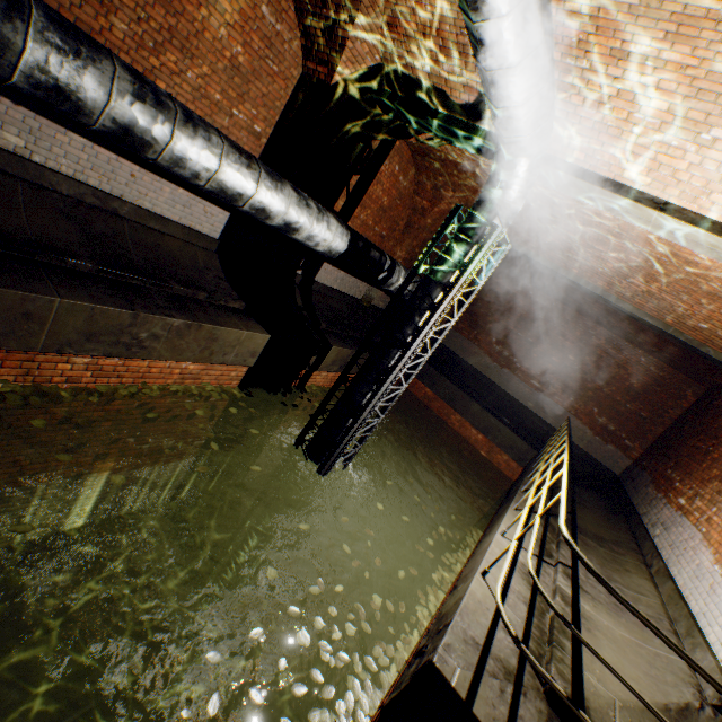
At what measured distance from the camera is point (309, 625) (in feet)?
25.2

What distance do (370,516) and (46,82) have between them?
12.4 m

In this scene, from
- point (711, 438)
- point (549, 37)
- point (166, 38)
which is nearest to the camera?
point (549, 37)

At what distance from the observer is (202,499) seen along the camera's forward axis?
26.2 ft

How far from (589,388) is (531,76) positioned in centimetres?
1194

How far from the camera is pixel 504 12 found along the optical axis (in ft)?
8.79

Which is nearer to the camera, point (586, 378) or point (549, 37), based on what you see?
point (549, 37)

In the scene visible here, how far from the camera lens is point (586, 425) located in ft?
41.5

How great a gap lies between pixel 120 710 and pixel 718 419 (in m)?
13.0

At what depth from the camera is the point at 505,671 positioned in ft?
9.80

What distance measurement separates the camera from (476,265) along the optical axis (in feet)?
15.9

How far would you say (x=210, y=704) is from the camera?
8.88ft

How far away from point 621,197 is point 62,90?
5509 mm

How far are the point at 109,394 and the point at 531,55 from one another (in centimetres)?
589

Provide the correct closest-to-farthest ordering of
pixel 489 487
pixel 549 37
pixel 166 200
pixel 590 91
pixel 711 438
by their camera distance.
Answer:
pixel 549 37 → pixel 590 91 → pixel 166 200 → pixel 711 438 → pixel 489 487

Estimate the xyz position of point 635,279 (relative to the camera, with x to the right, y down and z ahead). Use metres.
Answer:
(5.61, -1.67, 7.38)

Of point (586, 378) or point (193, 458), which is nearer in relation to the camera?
point (193, 458)

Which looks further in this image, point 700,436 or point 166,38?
point 700,436

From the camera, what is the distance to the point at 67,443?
16.3 ft

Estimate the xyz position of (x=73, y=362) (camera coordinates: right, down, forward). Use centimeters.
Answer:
(-344, 2, 433)

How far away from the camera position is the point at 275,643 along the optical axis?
706 cm

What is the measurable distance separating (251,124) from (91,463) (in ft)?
19.9

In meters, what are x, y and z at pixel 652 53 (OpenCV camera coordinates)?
(2.41, -2.54, 2.99)
